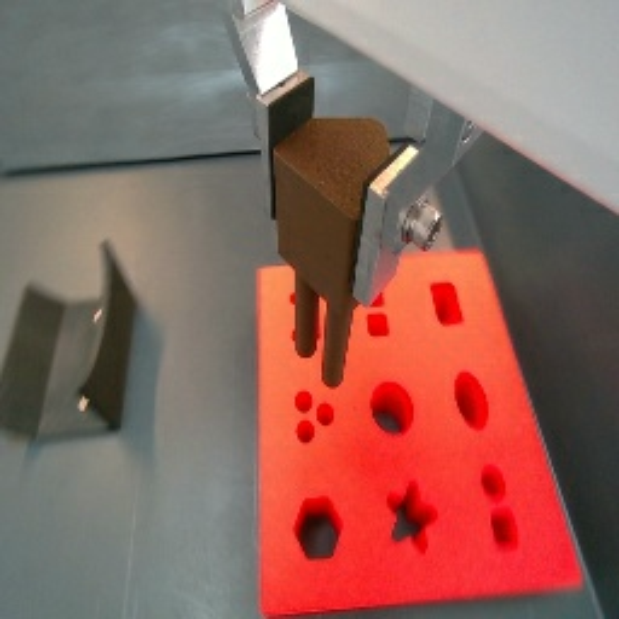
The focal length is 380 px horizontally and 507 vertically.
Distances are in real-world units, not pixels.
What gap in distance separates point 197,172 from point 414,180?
1.493ft

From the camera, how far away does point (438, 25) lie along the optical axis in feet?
0.225

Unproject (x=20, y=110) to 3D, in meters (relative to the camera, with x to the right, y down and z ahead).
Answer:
(-0.380, -0.204, 0.505)

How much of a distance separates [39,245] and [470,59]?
534 mm

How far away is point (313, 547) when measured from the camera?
1.033 ft

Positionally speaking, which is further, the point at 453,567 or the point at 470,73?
the point at 453,567

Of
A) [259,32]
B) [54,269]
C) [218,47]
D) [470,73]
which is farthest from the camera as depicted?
[218,47]

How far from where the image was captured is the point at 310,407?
1.097 feet

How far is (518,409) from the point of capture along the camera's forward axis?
315 mm

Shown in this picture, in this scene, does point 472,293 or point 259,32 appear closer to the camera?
point 259,32

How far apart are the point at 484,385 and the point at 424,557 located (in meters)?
0.122

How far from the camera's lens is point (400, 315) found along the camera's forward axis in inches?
14.01

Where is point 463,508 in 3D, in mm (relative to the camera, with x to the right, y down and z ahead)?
(122, 112, 285)

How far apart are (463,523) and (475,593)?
0.114 feet

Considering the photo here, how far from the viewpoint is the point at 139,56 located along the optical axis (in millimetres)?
496

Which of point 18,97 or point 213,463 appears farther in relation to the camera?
point 18,97

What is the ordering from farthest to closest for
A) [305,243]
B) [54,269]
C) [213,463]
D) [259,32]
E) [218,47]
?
[218,47] > [54,269] > [213,463] > [305,243] > [259,32]

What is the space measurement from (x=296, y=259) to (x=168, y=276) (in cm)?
33.3

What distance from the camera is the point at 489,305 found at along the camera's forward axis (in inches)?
14.10

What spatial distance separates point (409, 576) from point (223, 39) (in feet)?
1.647

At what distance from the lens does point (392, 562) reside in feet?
0.890

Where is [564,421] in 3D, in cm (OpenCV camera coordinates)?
(23.6, 7.4, 33.8)

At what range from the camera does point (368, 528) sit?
28.1cm
